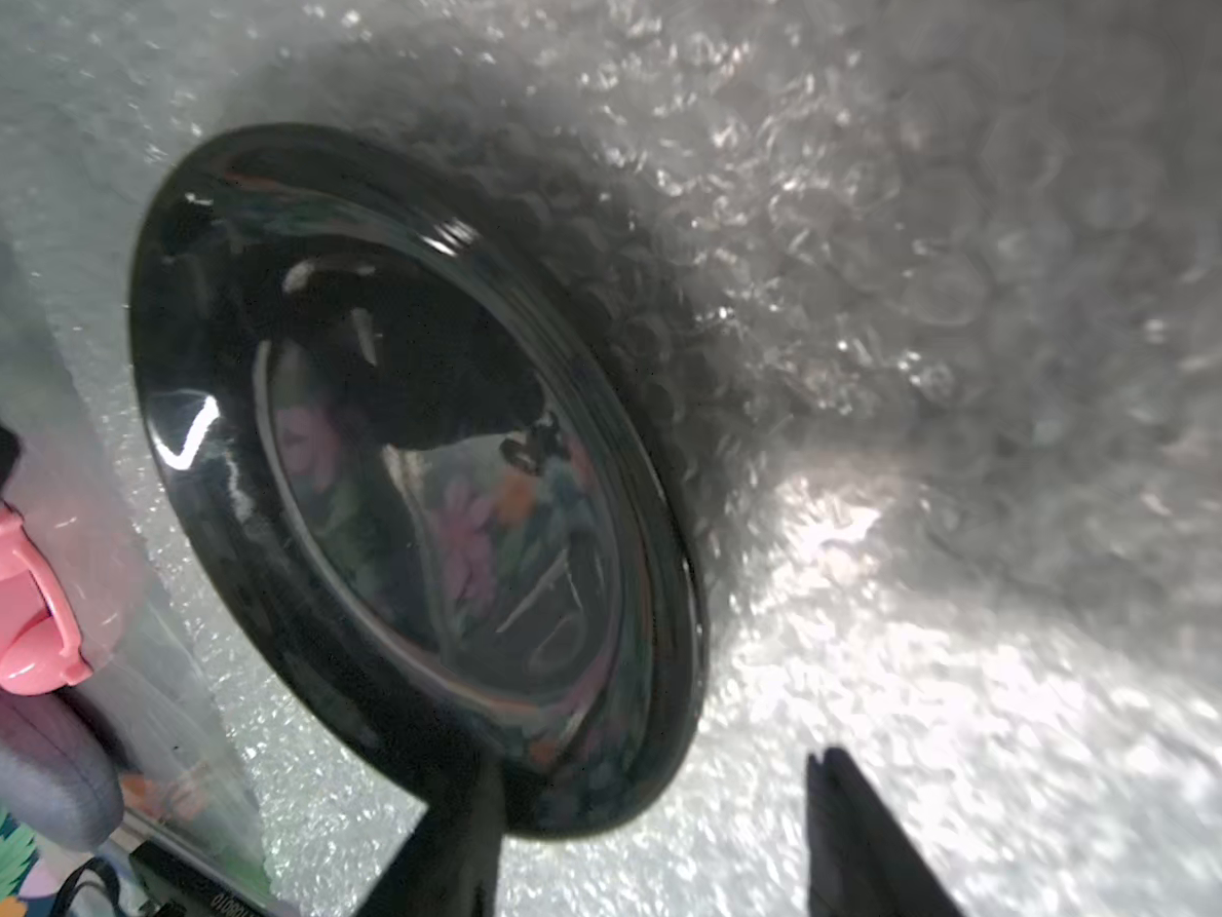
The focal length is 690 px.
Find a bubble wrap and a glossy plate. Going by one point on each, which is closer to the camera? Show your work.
Bubble wrap: pixel (936, 99), depth ~ 8.9 cm
Glossy plate: pixel (415, 489), depth ~ 13.9 cm
Compare the depths: 8.9 < 13.9
Closer: bubble wrap
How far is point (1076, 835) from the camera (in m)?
0.113
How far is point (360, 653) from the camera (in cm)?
16.5
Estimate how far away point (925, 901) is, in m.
0.067
